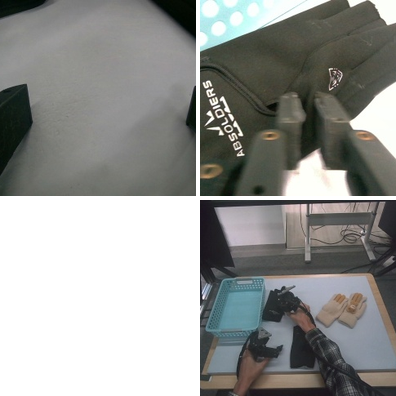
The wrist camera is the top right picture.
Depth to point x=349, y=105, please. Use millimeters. Roughly 105 millimeters from the viewpoint.
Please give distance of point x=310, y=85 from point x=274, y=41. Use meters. Best guess: 0.036 meters.
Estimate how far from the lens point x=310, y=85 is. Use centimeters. The camera is 10.2 centimeters from point x=310, y=85.
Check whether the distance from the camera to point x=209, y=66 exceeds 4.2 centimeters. yep
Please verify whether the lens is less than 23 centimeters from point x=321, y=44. yep
